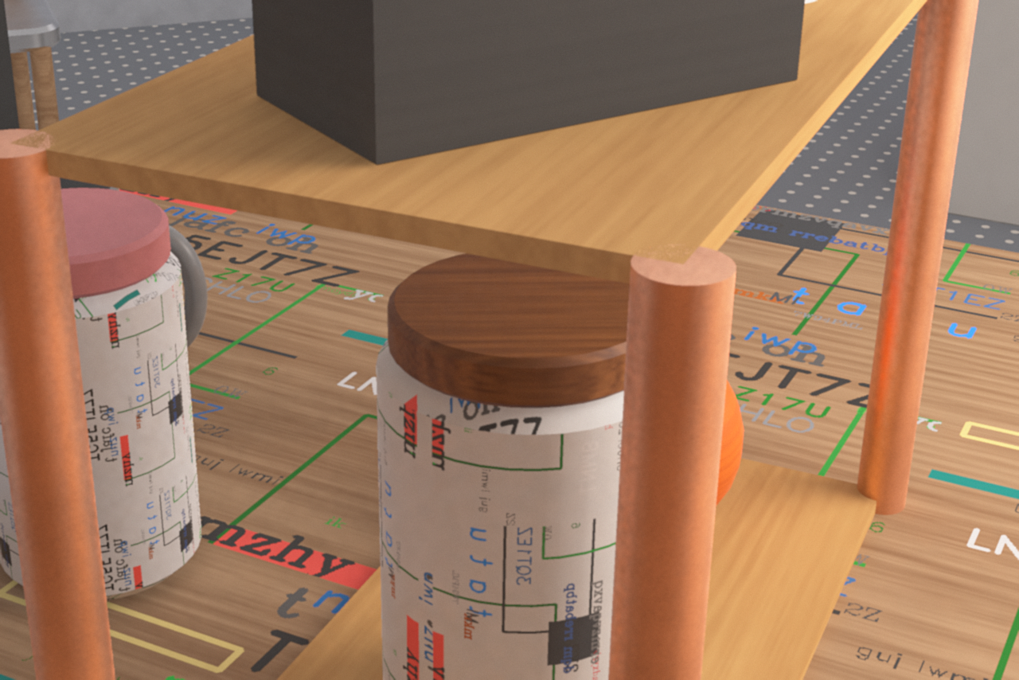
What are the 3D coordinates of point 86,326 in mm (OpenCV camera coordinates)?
(-139, -4, 529)

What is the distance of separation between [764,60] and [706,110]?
2.6 cm

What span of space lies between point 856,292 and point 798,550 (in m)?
0.264

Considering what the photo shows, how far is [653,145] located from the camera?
36.6 cm

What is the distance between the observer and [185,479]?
0.583m

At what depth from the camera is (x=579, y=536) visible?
0.444 meters

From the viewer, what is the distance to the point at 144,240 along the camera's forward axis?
0.537 meters

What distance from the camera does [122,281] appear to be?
533 mm

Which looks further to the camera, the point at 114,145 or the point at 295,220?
the point at 114,145

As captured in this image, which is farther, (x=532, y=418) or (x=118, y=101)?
(x=532, y=418)

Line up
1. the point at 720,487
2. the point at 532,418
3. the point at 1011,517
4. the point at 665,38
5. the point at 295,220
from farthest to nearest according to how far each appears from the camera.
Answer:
the point at 1011,517
the point at 720,487
the point at 532,418
the point at 665,38
the point at 295,220

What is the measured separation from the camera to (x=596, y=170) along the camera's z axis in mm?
350

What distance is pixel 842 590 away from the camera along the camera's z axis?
0.595 meters

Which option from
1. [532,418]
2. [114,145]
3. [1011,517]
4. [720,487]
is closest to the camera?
[114,145]

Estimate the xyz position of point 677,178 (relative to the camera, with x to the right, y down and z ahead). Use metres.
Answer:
(0.036, -0.035, 0.346)

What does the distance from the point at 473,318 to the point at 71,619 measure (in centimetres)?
13.2

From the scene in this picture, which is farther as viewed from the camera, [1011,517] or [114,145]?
[1011,517]

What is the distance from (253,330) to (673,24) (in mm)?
441

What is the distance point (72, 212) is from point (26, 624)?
0.146 meters

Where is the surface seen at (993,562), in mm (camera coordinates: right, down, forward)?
(184, 85, 614)

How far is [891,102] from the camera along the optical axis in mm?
3403

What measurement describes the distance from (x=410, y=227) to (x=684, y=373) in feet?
0.211

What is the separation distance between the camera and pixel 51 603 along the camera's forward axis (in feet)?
1.317
